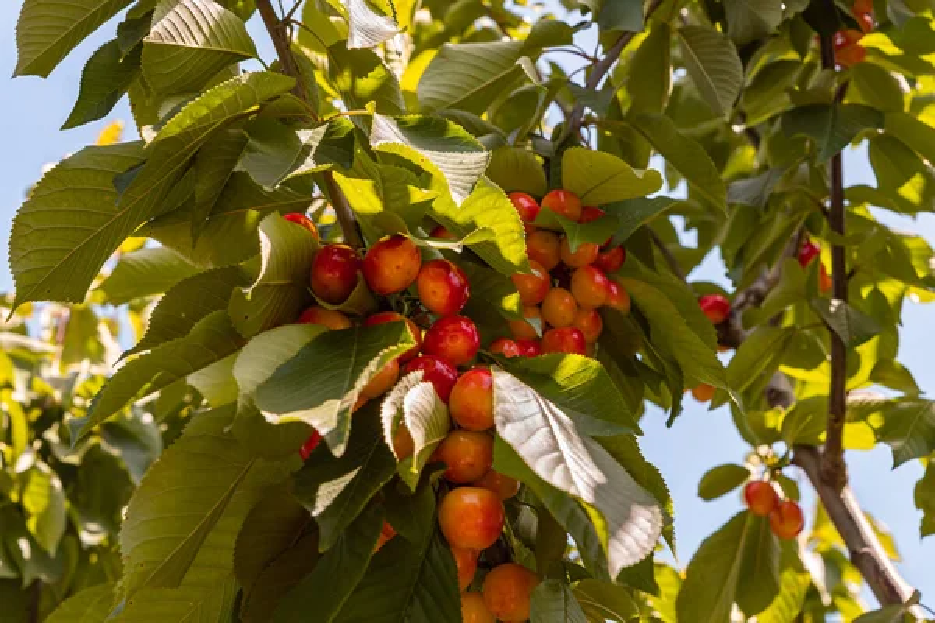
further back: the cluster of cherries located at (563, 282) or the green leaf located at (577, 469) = The cluster of cherries
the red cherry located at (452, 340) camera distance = 0.60 meters
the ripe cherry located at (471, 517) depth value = 0.57 meters
